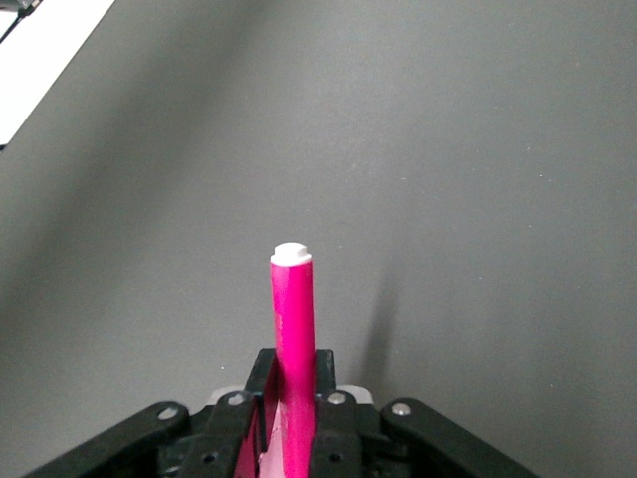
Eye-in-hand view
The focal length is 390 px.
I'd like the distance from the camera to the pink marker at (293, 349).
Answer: Approx. 0.143 meters.
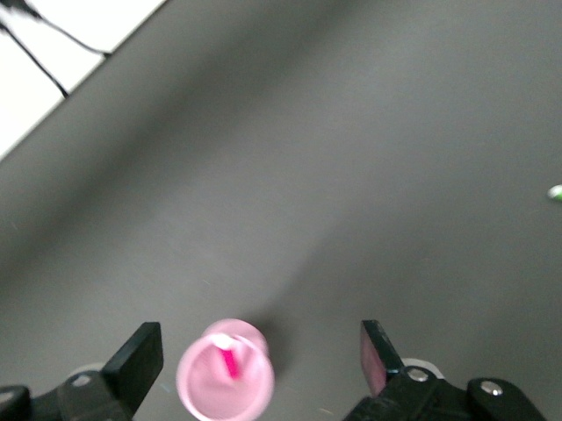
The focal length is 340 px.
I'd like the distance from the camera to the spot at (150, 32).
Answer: Approx. 0.484 meters.
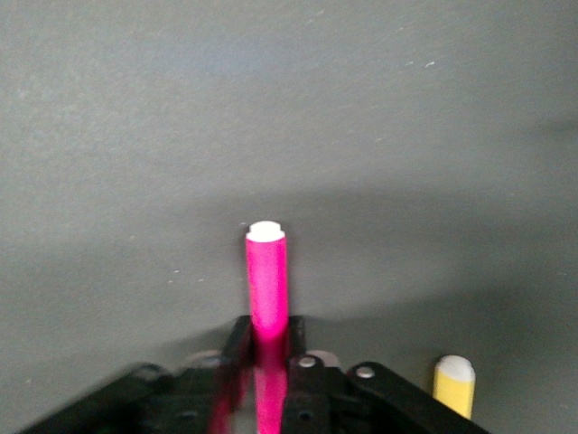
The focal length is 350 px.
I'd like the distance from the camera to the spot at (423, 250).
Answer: Approx. 0.153 meters.
